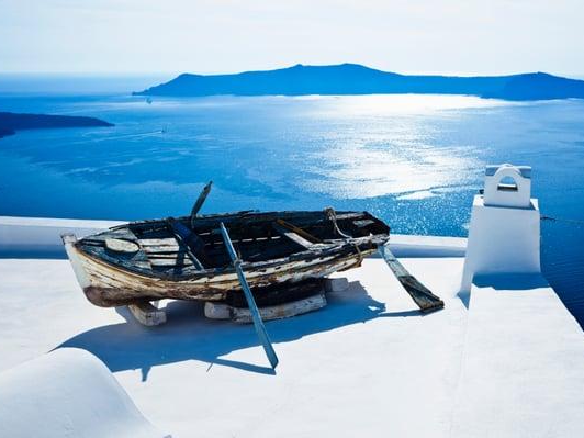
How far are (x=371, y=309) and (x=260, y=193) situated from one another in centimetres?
2181

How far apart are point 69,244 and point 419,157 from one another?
3270cm

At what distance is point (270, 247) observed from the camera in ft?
22.2

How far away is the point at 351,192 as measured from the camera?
27.5m

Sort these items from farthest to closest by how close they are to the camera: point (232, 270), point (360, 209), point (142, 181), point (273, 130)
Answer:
point (273, 130) → point (142, 181) → point (360, 209) → point (232, 270)

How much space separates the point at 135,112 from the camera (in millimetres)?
68707

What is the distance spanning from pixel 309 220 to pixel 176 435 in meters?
3.86

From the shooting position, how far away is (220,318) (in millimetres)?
5559

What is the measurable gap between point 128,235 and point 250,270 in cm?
144

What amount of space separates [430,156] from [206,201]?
16.2 meters

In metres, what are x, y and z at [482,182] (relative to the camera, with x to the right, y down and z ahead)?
(9.64, -1.83, 27.22)

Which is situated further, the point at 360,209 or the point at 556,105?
the point at 556,105

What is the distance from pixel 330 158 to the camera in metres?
36.7

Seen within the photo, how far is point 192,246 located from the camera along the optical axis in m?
6.11

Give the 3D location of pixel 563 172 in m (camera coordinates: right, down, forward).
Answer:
(14.86, -2.52, 29.35)

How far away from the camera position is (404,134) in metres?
48.4

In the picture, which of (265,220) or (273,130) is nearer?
(265,220)

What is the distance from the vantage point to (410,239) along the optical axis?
7.70 m

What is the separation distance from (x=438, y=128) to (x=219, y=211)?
3257cm

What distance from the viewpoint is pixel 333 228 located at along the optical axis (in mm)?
6995

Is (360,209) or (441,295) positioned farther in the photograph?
(360,209)

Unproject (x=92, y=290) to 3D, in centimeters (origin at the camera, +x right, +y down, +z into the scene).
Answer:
(-192, 69, 523)

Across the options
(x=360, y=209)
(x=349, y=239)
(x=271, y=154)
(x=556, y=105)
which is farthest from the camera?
(x=556, y=105)
